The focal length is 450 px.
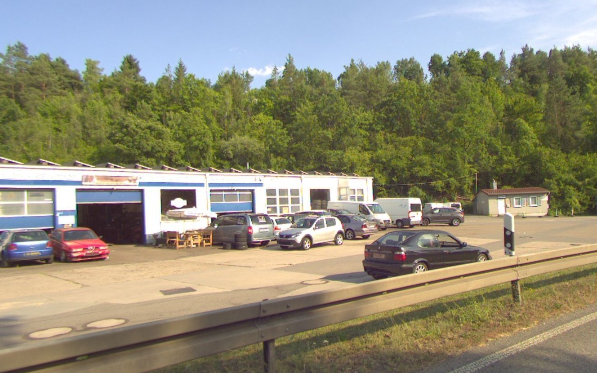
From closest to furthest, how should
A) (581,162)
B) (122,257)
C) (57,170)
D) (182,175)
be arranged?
(122,257) → (57,170) → (182,175) → (581,162)

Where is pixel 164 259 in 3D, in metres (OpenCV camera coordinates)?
(-5.83, 3.09, 19.83)

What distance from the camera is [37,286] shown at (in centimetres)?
1333

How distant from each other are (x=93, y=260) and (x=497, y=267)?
638 inches

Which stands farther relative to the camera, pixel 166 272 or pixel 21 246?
pixel 21 246

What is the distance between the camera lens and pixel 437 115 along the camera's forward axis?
3010 inches

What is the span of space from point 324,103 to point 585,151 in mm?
45871

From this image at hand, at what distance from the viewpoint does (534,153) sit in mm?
67172

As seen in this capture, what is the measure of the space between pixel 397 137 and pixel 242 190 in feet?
147

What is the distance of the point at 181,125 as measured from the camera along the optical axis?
224 feet

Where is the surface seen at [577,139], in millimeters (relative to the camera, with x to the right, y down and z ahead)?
(43213, -7035, 67160)

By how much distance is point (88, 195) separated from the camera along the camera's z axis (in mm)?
24772

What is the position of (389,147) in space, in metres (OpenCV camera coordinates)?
(14.26, -5.84, 69.29)

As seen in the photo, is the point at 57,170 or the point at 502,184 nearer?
the point at 57,170

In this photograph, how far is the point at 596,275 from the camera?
7.84m

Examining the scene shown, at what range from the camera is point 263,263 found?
16656mm

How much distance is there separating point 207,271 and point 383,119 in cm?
6810

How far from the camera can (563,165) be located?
63358 millimetres

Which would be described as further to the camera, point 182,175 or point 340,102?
point 340,102

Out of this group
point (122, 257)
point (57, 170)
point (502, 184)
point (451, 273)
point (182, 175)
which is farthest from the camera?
point (502, 184)

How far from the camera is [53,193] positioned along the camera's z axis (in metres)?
23.6

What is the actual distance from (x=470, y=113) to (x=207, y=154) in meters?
41.1

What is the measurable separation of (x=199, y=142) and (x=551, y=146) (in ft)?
173
